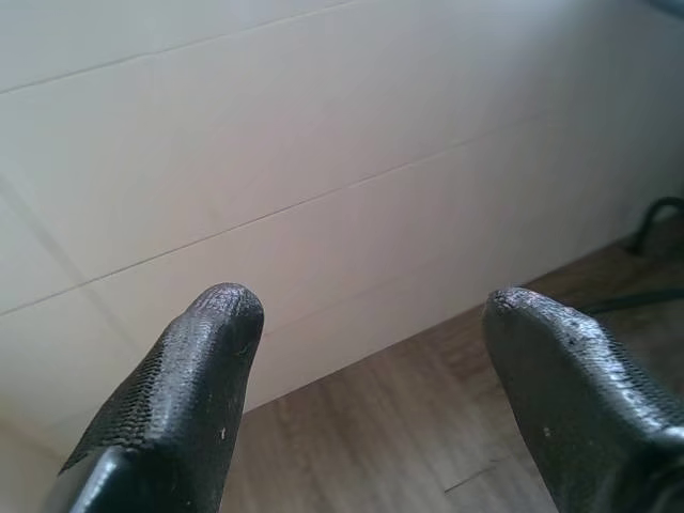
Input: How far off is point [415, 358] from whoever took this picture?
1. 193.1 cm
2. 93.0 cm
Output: 2.
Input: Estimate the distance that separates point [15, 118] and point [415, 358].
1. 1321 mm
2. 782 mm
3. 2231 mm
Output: 2.
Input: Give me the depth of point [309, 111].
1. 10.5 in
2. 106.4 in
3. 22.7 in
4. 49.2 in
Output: 3.
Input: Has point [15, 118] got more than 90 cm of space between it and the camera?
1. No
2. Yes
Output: 1.
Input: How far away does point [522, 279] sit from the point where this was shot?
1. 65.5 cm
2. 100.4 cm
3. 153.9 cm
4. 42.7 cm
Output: 2.
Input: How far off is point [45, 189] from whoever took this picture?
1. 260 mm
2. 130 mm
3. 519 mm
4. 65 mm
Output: 3.
